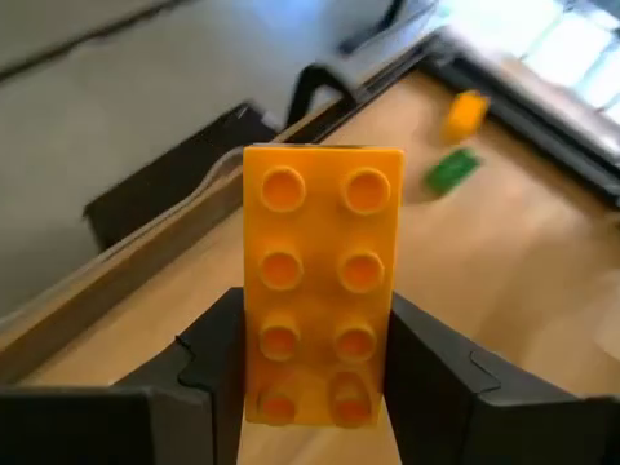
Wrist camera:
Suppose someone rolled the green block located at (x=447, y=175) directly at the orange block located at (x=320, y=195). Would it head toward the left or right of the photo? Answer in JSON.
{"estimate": "left"}
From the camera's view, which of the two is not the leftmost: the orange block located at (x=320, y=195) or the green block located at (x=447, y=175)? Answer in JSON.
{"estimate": "the green block"}
